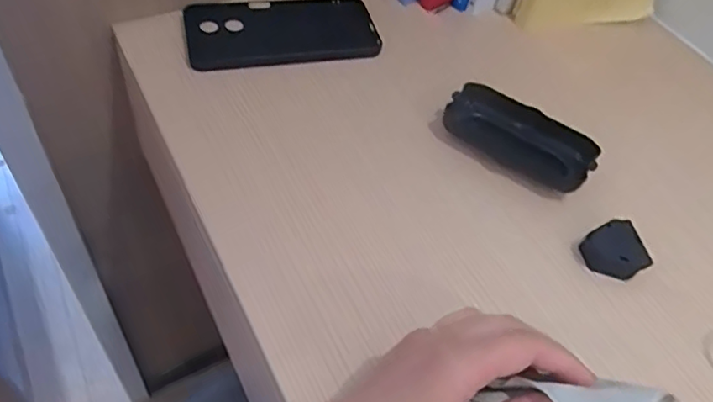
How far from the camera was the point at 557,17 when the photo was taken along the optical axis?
0.54m

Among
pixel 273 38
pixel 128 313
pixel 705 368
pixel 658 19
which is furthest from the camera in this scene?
pixel 128 313

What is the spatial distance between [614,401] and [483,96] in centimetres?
25.2

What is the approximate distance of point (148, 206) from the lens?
2.181 ft

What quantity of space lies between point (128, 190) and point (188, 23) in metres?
0.25

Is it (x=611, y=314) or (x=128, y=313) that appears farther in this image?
(x=128, y=313)

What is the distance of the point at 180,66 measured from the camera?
0.45m

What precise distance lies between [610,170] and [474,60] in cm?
14.9

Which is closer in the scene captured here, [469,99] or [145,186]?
[469,99]

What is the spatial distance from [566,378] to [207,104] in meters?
0.33

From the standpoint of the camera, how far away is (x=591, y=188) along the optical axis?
43.1 centimetres

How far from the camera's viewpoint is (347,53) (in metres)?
0.48

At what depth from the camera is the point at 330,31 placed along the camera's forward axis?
0.49 meters

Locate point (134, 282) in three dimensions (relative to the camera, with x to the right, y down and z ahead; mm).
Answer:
(-289, 106, 727)

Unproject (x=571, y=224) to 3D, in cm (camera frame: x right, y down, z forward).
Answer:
(15.0, 1.6, 41.0)

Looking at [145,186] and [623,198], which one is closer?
[623,198]

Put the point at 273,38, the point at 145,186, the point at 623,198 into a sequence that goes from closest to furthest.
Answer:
the point at 623,198 → the point at 273,38 → the point at 145,186

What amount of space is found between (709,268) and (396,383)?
11.32 inches

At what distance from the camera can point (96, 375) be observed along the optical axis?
98.3cm

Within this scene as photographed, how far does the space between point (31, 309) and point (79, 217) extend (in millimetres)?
718

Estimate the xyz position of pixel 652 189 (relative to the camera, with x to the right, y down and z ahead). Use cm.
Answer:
(23.7, -1.0, 47.0)

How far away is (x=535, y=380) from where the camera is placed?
0.906 feet

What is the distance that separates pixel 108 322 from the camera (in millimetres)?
686
